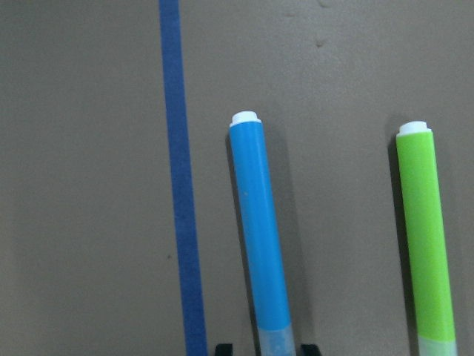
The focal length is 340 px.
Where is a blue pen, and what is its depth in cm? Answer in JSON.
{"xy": [247, 140], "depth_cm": 15.4}
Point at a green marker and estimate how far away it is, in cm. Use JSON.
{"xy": [415, 144], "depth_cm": 15.4}
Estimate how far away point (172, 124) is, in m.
0.168
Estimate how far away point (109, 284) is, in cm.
16.2
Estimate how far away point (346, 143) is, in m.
0.167
